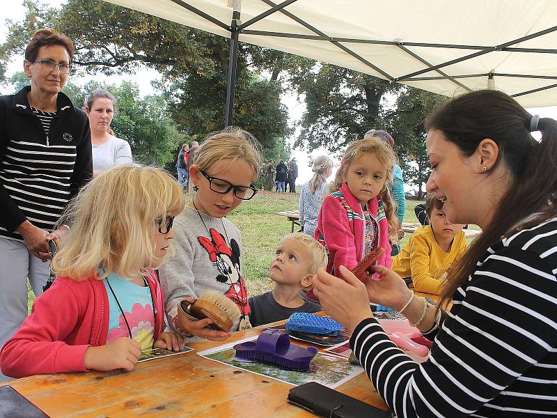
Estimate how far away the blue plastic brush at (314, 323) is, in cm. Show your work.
Edges: (285, 322), (344, 328)
Real size across the view: about 21.1 cm
Size in the image = sqrt((344 - 285)^2 + (328 - 322)^2) = 59 px
Focal length: about 450 px
Depth = focal length * real size / size in the image = 450 * 21.1 / 59 = 160.9 cm
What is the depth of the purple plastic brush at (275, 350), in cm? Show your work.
Edges: (233, 346), (311, 363)
Real size across the view: about 22.9 cm
Size in the image = sqrt((311 - 233)^2 + (363 - 346)^2) = 80 px
Depth = focal length * real size / size in the image = 450 * 22.9 / 80 = 128.8 cm
